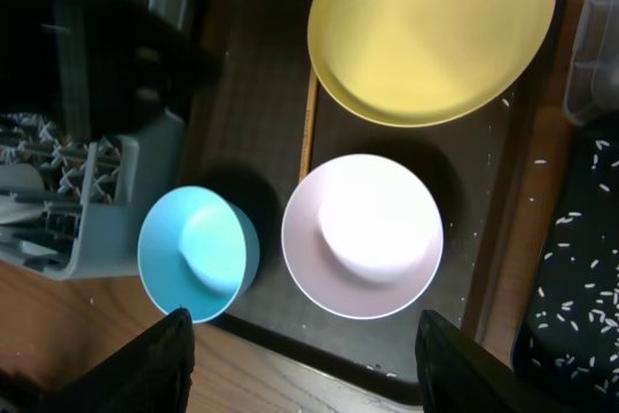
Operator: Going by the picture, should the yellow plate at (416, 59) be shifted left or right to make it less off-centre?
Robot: left
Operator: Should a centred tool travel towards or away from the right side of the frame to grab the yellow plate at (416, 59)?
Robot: towards
